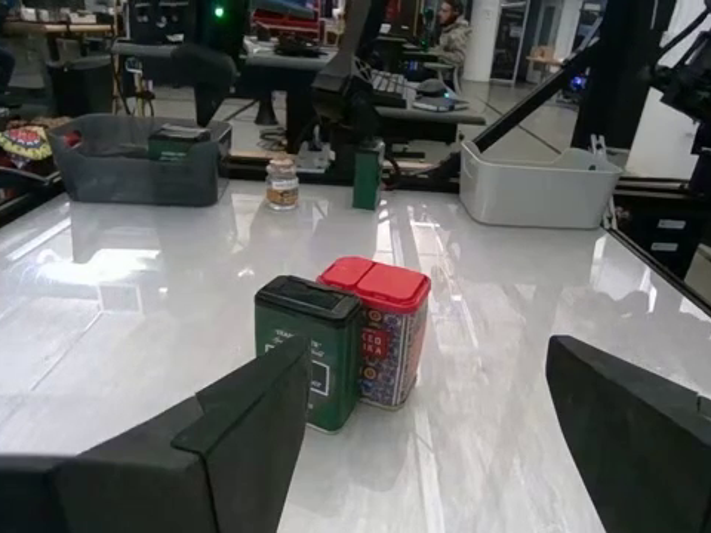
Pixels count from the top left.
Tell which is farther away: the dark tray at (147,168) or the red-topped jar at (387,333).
dark tray
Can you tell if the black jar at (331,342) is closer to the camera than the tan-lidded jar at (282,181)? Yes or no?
yes
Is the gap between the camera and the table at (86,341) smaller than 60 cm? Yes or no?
yes
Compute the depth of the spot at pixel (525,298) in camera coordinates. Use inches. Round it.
18
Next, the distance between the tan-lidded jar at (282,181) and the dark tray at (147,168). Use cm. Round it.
16
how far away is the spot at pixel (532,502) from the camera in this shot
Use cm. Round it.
25
